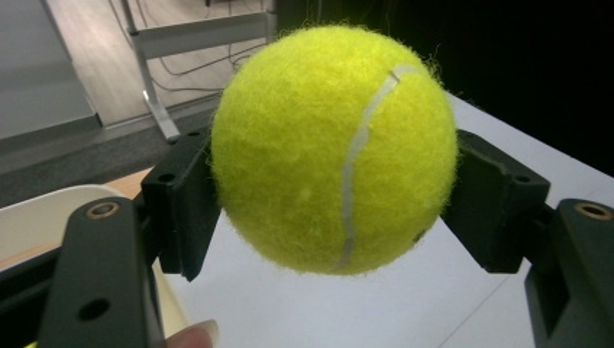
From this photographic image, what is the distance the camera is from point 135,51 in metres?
1.498

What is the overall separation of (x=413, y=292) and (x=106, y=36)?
292.4cm

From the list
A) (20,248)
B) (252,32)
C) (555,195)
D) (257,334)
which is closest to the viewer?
(20,248)

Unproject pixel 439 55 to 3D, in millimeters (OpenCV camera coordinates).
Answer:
(562, -501, 1325)

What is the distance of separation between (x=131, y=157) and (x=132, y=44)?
54.5cm

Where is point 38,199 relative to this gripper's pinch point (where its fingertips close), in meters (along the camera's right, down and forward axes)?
(-0.173, 0.020, 0.088)

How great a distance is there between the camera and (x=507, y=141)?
1.737 ft

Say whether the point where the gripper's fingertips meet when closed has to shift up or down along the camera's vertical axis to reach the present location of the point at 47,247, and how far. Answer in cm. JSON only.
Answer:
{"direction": "down", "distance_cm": 5.4}

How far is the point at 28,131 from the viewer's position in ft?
4.479

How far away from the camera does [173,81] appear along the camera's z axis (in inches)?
77.51

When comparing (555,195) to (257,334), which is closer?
(257,334)

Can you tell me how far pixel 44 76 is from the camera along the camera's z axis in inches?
51.30

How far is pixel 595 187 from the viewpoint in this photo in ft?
1.499

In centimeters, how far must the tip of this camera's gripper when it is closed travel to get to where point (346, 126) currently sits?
5.0

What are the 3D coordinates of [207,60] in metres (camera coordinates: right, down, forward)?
(-0.707, -0.813, 2.234)

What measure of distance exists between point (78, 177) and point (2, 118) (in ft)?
1.266

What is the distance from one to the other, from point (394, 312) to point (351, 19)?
1.681m

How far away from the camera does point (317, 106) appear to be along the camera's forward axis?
0.058m

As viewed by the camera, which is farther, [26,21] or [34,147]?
[34,147]

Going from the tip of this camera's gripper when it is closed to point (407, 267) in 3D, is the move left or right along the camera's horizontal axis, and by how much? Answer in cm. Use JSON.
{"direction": "right", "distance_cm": 10.5}

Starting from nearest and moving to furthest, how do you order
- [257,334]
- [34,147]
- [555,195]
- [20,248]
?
[20,248] → [257,334] → [555,195] → [34,147]

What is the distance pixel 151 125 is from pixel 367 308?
1611mm

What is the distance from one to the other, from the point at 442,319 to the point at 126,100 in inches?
76.77

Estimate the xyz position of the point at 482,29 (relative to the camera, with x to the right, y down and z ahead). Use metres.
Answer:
(0.640, -0.525, 1.133)

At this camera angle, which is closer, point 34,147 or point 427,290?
point 427,290

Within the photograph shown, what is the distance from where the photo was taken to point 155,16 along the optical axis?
258.8 cm

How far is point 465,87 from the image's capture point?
126.3cm
